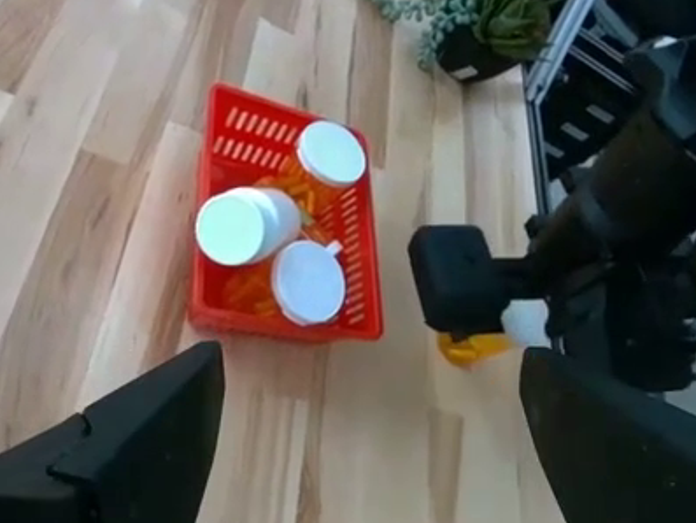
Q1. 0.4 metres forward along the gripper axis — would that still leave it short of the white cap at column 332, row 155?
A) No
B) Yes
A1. A)

